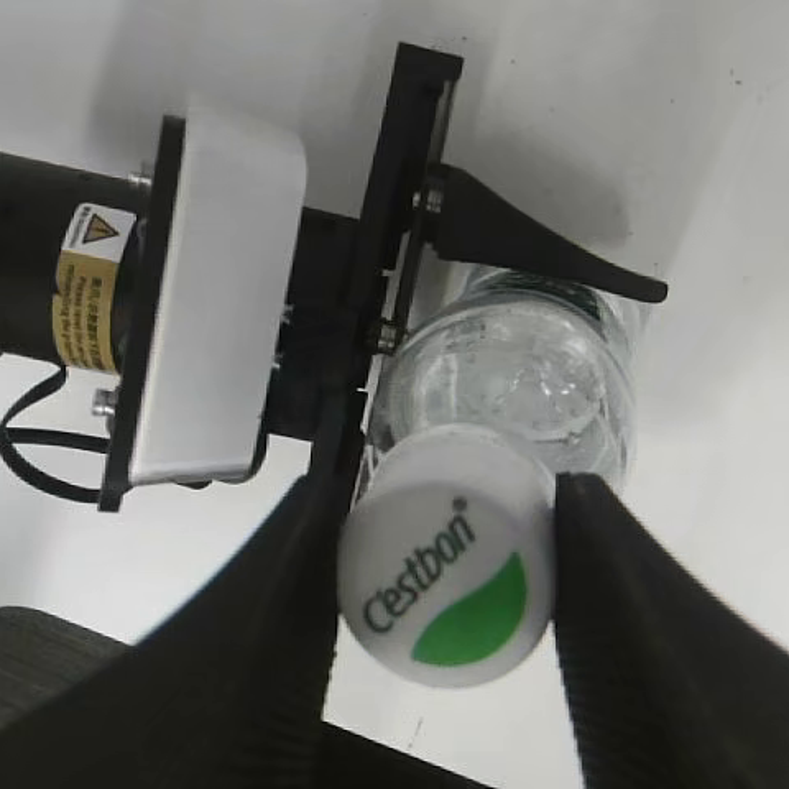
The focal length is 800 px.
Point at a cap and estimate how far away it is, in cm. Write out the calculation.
Position in the image: (449, 569)
Edges: (446, 426), (446, 687)
Size in pixels = 687 - 426 = 261 px
Physical size ≈ 3.5 cm
Distance = focal length · physical size / size in pixels = 800 · 3.5 / 261 = 10.7 cm
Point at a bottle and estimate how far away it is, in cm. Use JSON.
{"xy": [528, 378], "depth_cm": 15.6}
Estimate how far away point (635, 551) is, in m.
0.093
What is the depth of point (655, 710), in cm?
7.0
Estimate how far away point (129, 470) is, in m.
0.150
